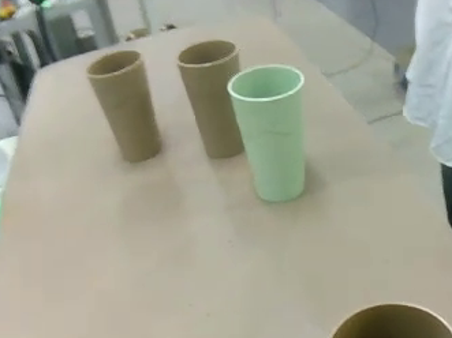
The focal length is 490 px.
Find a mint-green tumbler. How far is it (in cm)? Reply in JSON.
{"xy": [258, 108], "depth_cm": 53.5}
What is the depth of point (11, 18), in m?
2.192
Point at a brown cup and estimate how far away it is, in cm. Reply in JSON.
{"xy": [119, 81], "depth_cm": 65.7}
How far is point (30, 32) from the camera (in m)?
2.366
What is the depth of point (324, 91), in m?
0.845
